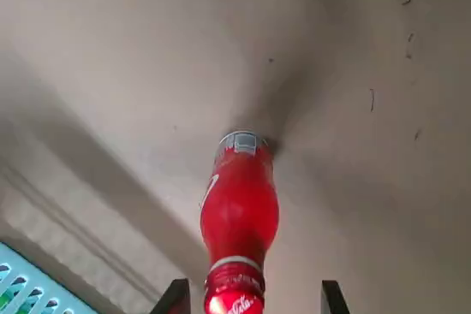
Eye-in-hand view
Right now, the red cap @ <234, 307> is 1.4 cm from the gripper tips.
